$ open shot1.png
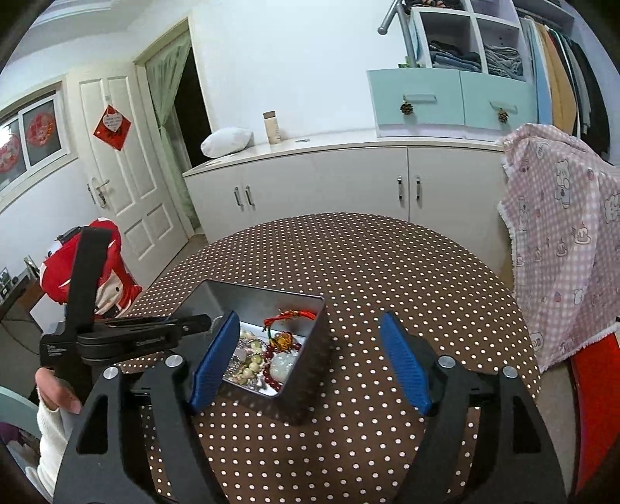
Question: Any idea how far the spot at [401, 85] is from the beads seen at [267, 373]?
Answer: Approximately 38.6 inches

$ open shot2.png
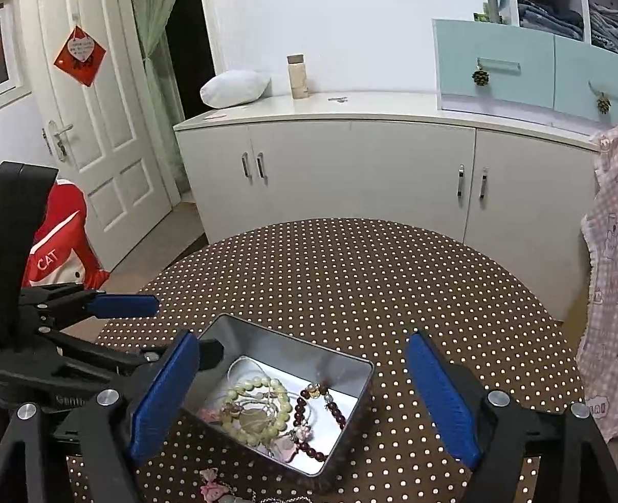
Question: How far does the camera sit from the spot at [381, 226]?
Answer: Approximately 18.4 inches

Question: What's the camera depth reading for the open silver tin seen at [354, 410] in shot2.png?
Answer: Approximately 7.2 inches

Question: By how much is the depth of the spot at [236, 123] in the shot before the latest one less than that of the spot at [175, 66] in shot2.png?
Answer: 24.4 inches

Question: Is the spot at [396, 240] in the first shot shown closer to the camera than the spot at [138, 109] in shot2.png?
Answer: Yes

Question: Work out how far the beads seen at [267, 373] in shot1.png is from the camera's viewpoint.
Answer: Approximately 8.0 inches

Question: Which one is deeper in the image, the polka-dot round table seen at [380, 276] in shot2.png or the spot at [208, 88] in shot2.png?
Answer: The spot at [208, 88] in shot2.png

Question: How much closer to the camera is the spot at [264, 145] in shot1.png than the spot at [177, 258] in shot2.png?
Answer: 19.7 inches

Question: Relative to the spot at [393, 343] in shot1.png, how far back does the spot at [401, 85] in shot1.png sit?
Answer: Approximately 24.0 inches

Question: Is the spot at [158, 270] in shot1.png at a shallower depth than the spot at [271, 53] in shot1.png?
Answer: No

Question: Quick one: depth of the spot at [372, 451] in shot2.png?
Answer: Approximately 8.4 inches

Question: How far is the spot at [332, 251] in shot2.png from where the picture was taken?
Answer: Approximately 17.1 inches

